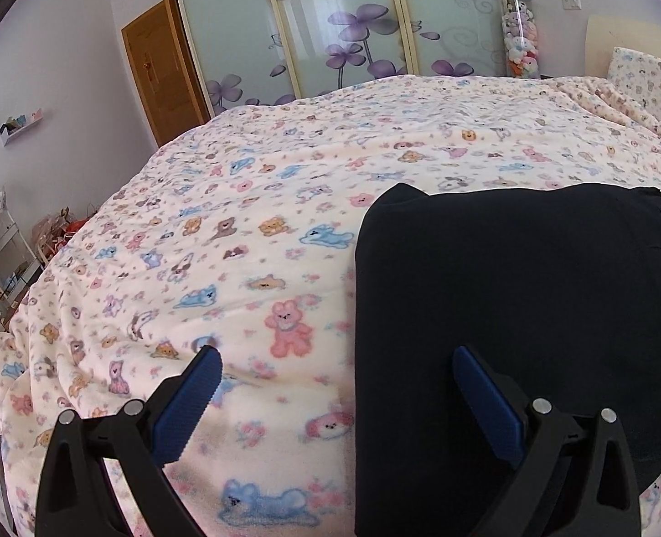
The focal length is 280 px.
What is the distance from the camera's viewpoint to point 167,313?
0.753 feet

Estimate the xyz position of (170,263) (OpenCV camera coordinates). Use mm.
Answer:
(-194, -7, 301)

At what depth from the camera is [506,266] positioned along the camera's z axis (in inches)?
5.09

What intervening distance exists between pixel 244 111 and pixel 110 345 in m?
0.961

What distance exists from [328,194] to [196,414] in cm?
28.1

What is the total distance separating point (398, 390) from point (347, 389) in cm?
4.8

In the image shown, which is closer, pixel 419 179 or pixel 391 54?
pixel 419 179

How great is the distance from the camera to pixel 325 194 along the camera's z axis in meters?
0.322

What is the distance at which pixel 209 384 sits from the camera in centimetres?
9.8

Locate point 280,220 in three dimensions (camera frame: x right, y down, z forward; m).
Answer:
(-0.055, -0.053, 0.301)

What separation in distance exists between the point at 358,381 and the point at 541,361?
8.7cm

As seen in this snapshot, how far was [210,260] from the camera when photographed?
0.277m

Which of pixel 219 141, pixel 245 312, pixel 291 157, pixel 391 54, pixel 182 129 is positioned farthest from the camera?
pixel 182 129

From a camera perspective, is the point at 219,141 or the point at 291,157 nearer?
the point at 291,157

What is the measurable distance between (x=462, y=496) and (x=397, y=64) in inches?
86.82

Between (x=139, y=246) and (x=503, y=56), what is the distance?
8.099ft

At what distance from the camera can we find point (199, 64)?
1583 millimetres

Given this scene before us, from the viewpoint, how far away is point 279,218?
11.98 inches

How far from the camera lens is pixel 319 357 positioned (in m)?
0.161

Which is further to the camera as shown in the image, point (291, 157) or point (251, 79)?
point (251, 79)

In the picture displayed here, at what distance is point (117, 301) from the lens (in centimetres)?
27.2

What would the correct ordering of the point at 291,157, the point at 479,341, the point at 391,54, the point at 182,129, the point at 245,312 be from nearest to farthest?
the point at 479,341 → the point at 245,312 → the point at 291,157 → the point at 391,54 → the point at 182,129

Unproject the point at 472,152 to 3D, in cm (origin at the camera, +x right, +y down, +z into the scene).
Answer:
(20.5, -16.9, 34.3)
